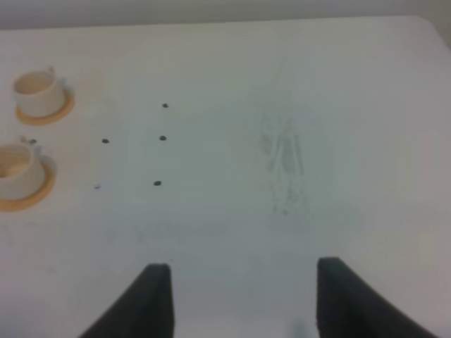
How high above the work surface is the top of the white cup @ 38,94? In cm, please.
3.9
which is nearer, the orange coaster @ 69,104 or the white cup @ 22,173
white cup
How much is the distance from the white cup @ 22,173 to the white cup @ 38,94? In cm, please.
12.7
